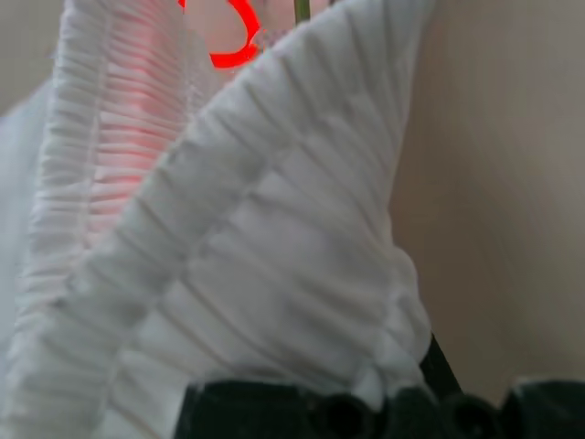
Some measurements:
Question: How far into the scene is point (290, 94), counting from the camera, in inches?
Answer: 3.0in

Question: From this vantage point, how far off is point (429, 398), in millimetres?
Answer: 56mm

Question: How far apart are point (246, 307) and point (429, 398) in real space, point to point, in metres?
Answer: 0.037m

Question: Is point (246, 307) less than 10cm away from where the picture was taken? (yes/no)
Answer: yes

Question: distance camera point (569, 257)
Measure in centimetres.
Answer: 16.9cm

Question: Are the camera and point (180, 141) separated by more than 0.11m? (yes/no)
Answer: no

